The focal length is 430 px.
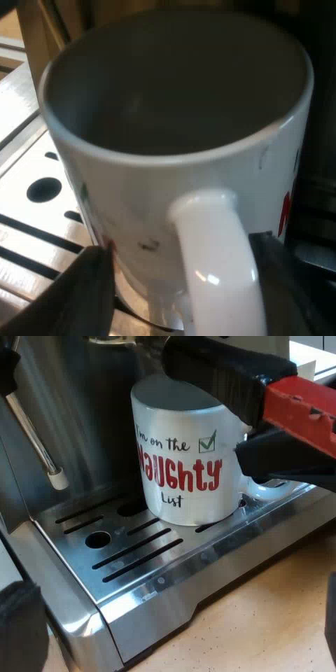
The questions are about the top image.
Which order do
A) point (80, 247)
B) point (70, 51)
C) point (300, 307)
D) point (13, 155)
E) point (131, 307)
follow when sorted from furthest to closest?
point (13, 155) > point (80, 247) > point (131, 307) > point (70, 51) > point (300, 307)

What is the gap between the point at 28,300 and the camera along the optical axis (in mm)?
192

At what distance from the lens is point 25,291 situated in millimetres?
195

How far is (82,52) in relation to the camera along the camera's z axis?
0.15 metres

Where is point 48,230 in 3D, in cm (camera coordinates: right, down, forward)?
(-6.1, 3.2, 21.8)

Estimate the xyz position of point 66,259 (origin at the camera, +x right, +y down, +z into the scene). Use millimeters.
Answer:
(-49, 44, 205)

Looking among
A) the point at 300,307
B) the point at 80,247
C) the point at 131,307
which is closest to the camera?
the point at 300,307

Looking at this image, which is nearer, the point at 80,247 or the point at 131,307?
the point at 131,307

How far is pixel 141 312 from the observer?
171 mm

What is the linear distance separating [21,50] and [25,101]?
0.12 meters

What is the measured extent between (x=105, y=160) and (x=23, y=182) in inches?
6.16

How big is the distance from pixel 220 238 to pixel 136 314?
0.10m

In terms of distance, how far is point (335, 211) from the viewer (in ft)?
0.69

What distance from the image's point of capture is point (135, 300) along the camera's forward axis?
16.6 centimetres

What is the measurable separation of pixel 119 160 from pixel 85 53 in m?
0.07

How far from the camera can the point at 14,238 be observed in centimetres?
21.7

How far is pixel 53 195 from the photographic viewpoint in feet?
0.77

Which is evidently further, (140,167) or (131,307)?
(131,307)

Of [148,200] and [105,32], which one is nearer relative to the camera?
[148,200]

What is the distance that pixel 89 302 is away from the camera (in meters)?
0.10

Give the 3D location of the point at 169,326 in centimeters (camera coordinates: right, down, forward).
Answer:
(0.0, 6.3, 17.0)

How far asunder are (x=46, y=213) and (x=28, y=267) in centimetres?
3.2

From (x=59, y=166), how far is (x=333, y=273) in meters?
0.16
